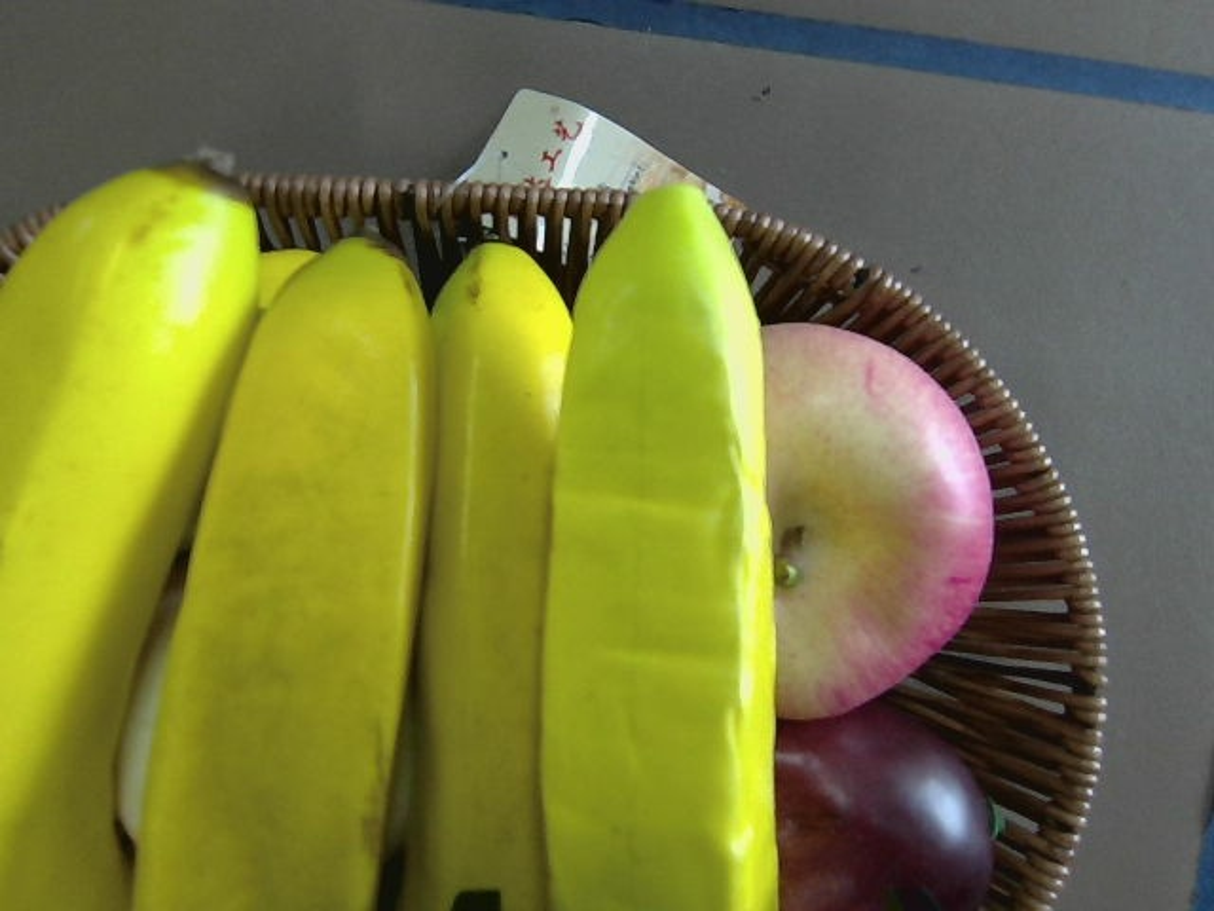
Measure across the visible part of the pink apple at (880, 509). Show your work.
True span: about 6.8 cm
Edge pixels: (873, 340), (889, 687)
Span in the image = sqrt((889 - 873)^2 + (687 - 340)^2) = 347 px
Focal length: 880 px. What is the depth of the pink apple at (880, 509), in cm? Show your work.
Distance = focal length * true span / span in the image = 880 * 6.8 / 347 = 17.2 cm
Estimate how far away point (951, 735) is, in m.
0.23
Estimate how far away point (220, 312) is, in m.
0.15
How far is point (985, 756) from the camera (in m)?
0.22
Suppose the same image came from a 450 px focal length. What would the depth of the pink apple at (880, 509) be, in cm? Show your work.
Distance = focal length * true span / span in the image = 450 * 6.8 / 347 = 8.8 cm
